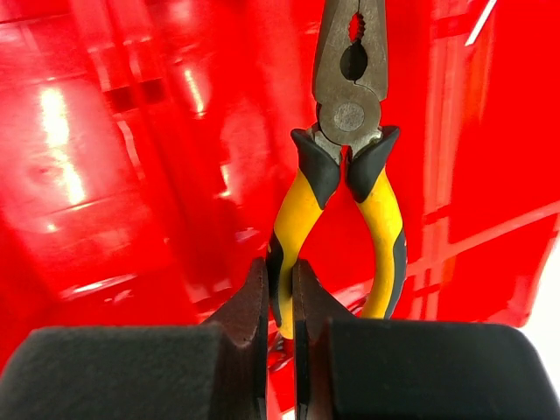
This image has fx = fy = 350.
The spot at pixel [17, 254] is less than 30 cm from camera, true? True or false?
True
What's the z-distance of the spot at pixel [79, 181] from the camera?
17.9 cm.
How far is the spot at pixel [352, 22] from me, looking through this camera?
I'd say 9.5 cm.
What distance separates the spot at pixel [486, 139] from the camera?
Depth: 26.4 cm.
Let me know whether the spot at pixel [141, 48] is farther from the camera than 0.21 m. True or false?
False
